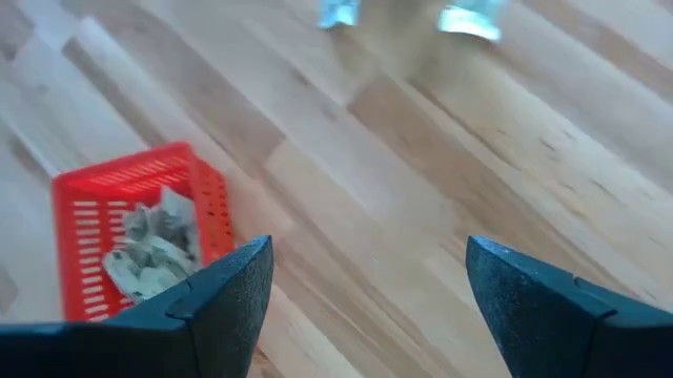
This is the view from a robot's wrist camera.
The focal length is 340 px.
Which way should I slide the crop box to centre the red basket at <99, 190>, left or right? Left
During a left-to-right gripper sweep in the camera's view, is the stray sachet at <468, 17> reached before or after the gripper's present spot? After
